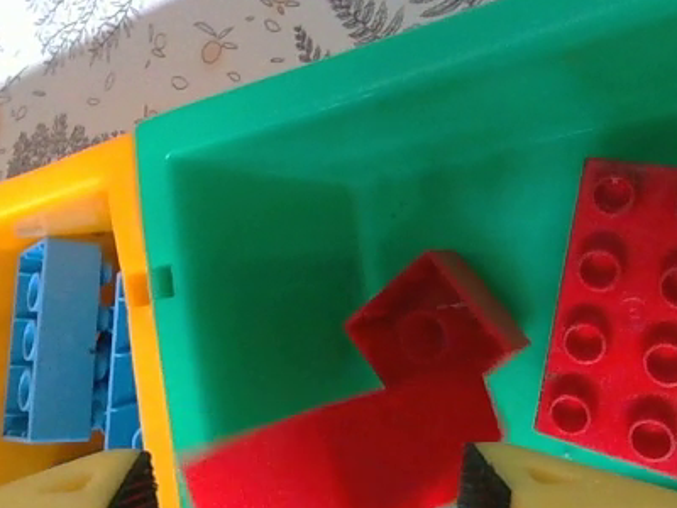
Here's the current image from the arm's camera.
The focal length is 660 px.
How far is the green bin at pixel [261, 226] laterally from where the fingertips are?
Left by 10 mm.
My hand camera: how far up or down to the green bin from my aim?
Up by 6 mm.
Which direction and how far sideways to align the fingertips with the flat two-by-four brick at pixel [642, 310]?
A: left by 71 mm
B: right by 71 mm
B
How much should the end effector move right or left, up or down, and forward or back to get to the blurred red brick at pixel [346, 480]?
Right by 6 mm, then down by 5 mm, then forward by 4 mm.
What's the remaining forward stroke to the flat two-by-four brick at pixel [642, 310]?
A: 12 mm
B: 6 mm
C: 47 mm
D: 23 mm
C
Question for the scene: gripper goes 40 mm ahead in its facing direction — is the green bin still beyond it?
A: No
B: Yes
B
What distance along the pointing axis separates the jaws from the small red brick at pixel [439, 327]?
A: 124 mm
B: 66 mm
B
